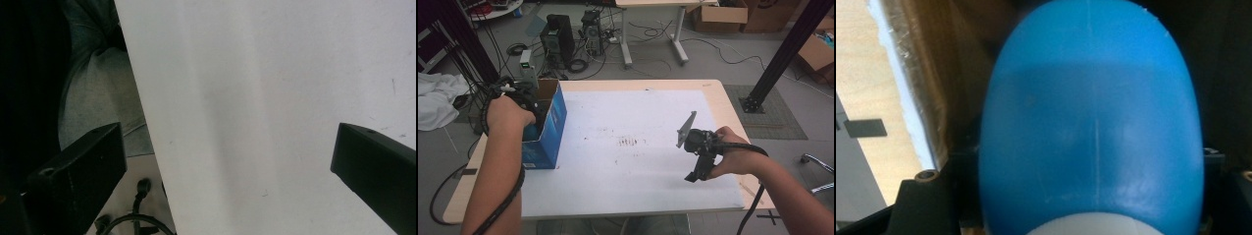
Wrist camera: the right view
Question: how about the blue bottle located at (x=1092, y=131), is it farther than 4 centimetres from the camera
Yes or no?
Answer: yes

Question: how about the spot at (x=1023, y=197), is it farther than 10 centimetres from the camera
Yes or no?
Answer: no

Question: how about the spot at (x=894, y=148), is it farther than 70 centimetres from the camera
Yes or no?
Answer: no

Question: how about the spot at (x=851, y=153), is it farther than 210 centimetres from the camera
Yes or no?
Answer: no

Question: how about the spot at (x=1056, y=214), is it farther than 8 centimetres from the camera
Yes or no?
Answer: no

